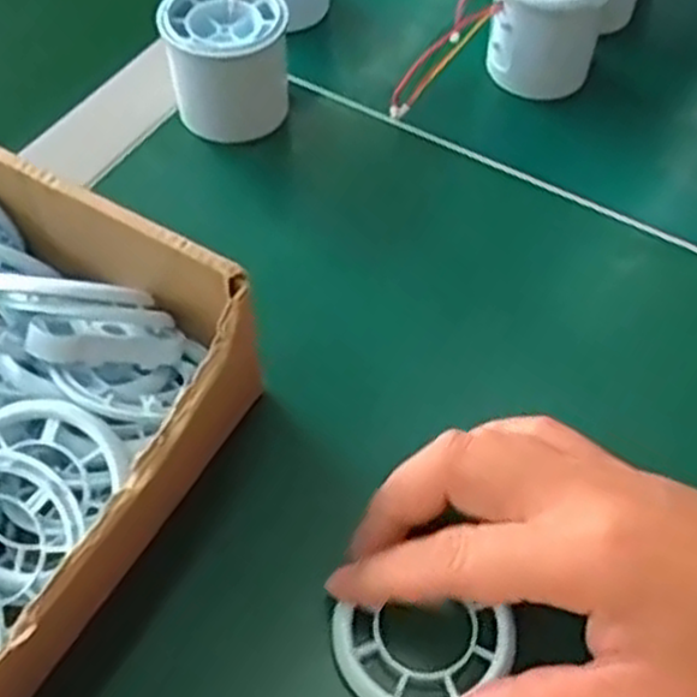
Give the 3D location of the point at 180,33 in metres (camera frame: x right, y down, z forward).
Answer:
(-0.072, -0.136, 0.388)

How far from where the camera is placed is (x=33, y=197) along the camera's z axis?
314 mm

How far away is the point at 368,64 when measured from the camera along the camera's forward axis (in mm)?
469

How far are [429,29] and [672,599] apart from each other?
325 mm

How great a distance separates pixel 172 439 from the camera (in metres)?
0.258

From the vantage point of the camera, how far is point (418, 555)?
0.270 m

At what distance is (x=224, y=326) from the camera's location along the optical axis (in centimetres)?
27.7

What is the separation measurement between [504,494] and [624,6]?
0.317 m

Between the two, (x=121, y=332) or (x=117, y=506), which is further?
(x=121, y=332)

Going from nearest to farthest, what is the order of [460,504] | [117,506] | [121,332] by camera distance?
[117,506]
[460,504]
[121,332]

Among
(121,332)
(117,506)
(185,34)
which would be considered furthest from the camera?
(185,34)

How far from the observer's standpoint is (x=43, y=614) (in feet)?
0.756

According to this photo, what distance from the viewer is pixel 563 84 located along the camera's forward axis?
0.434 m

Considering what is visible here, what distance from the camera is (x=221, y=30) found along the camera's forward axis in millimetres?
396

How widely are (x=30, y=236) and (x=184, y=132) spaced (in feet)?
0.372

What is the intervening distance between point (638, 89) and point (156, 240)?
273 millimetres

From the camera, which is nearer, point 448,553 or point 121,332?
point 448,553

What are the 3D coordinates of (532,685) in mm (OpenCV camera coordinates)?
(53, 97, 260)

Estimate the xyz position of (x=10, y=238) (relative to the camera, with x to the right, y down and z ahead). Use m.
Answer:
(-0.124, -0.041, 0.338)

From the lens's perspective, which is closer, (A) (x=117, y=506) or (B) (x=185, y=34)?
(A) (x=117, y=506)

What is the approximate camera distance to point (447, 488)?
0.277m

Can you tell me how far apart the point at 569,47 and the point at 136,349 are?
9.83 inches

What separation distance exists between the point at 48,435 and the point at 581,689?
17.6 cm
